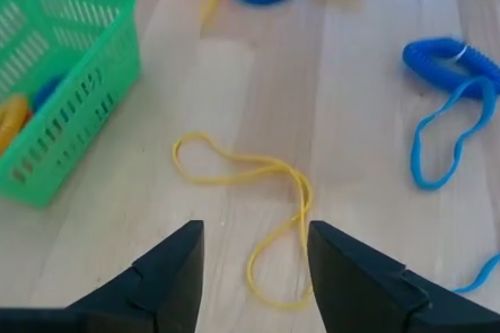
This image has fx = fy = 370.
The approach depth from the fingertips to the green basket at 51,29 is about 21 cm.
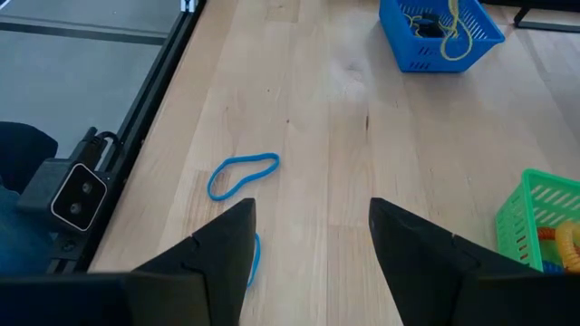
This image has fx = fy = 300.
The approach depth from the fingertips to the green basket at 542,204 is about 12 cm.
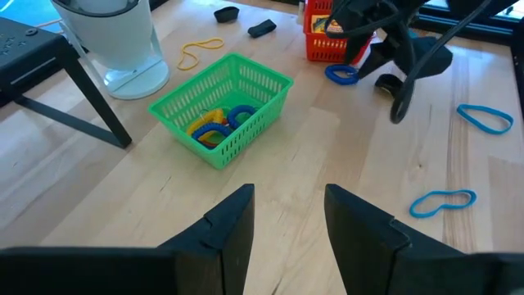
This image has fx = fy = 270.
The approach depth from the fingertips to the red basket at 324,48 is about 38 cm.
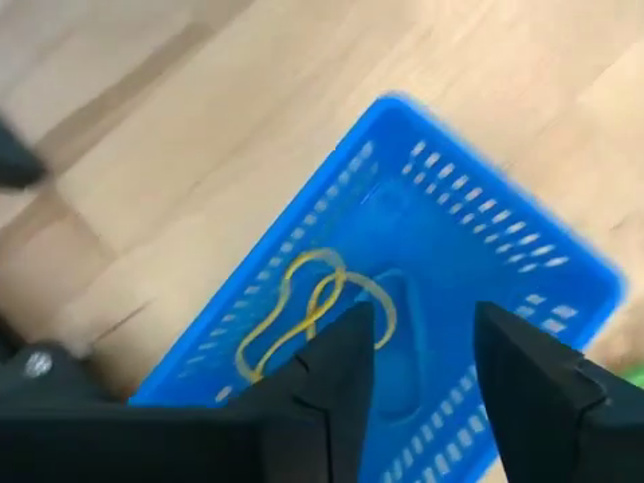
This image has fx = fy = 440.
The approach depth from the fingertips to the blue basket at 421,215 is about 10 cm.
